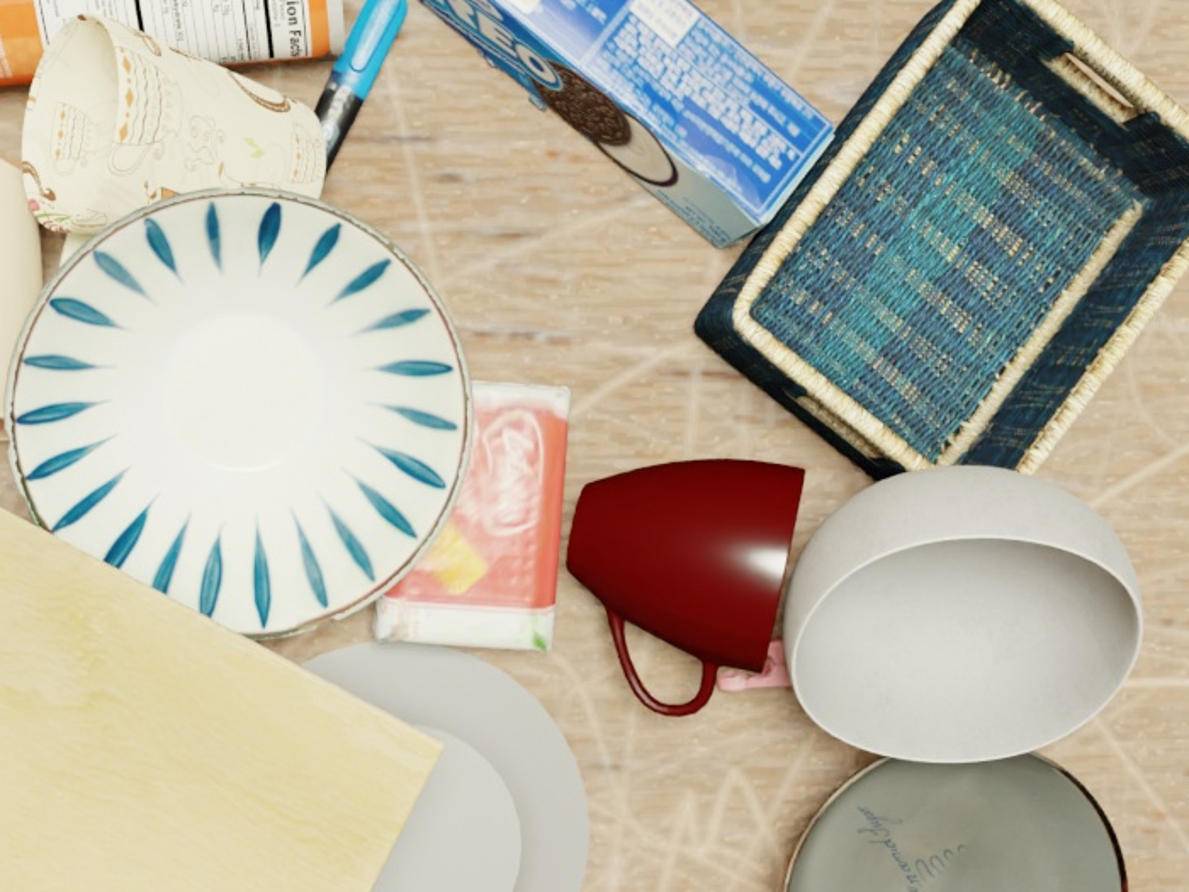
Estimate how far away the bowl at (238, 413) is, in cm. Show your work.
Endpoints: (6, 413), (470, 413)
Real size ~ 18.6 cm
Apparent size = 470 - 6 = 464 px
Focal length ~ 1560 px
Depth = focal length * real size / apparent size = 1560 * 18.6 / 464 = 62.5 cm
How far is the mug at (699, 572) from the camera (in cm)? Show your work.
Endpoints: (684, 461), (684, 716)
Real size ~ 10.7 cm
Apparent size = 716 - 461 = 255 px
Depth = focal length * real size / apparent size = 1560 * 10.7 / 255 = 65.5 cm
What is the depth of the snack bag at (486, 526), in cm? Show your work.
Endpoints: (475, 381), (475, 648)
Real size ~ 11.3 cm
Apparent size = 648 - 381 = 267 px
Depth = focal length * real size / apparent size = 1560 * 11.3 / 267 = 66.0 cm
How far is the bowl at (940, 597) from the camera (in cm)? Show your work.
Endpoints: (783, 613), (1142, 613)
Real size ~ 14.2 cm
Apparent size = 1142 - 783 = 359 px
Depth = focal length * real size / apparent size = 1560 * 14.2 / 359 = 61.7 cm
